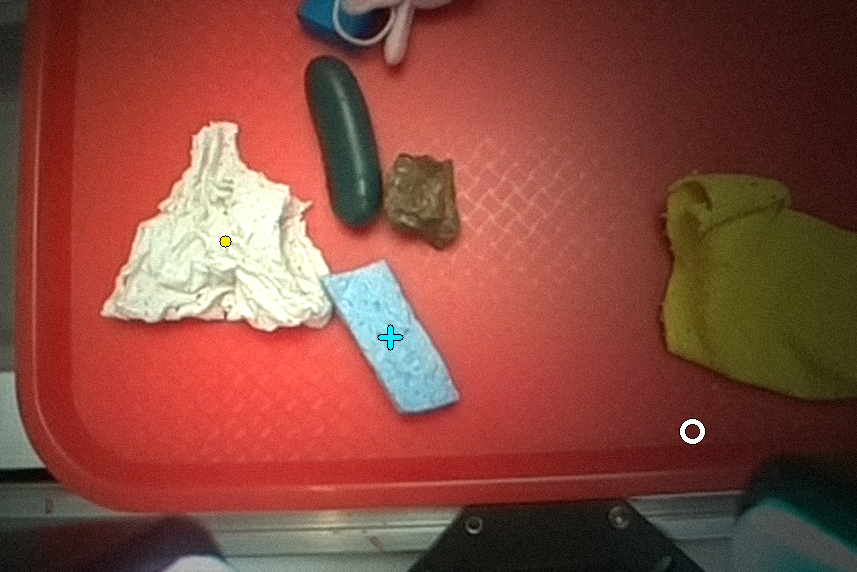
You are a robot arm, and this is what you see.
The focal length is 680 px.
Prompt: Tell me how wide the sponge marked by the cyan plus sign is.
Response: 0.03 m

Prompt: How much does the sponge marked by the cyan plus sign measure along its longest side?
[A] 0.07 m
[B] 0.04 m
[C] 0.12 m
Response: [A]

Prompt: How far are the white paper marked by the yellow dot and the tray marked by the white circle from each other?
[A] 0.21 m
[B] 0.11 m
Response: [A]

